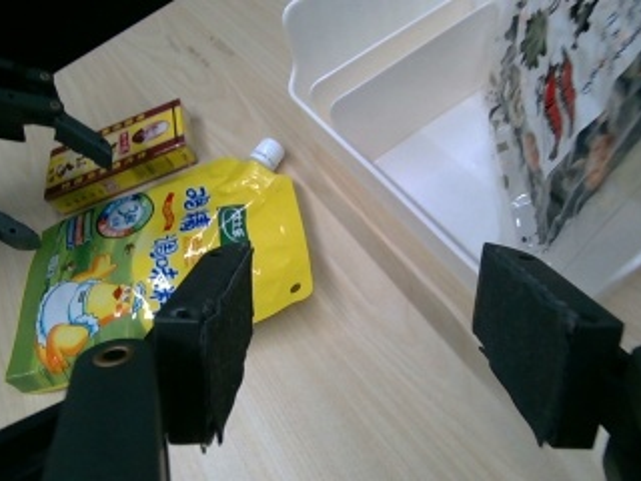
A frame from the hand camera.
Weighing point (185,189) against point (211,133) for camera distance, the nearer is point (185,189).
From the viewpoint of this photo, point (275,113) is 359 millimetres away.
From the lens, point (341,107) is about 255 millimetres away.
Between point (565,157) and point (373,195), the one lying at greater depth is point (373,195).
